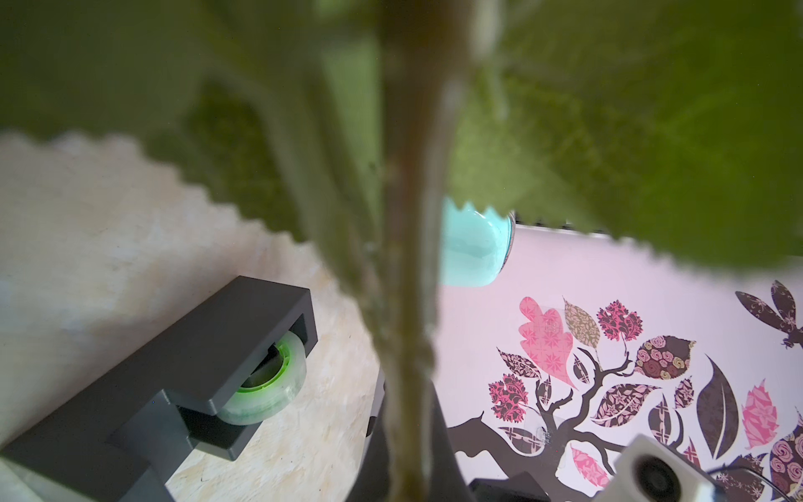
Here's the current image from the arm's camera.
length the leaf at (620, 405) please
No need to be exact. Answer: End to end, the leaf at (620, 405) spans about 105 millimetres.
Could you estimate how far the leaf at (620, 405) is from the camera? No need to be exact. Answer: From the lens, the leaf at (620, 405) is about 562 millimetres away.
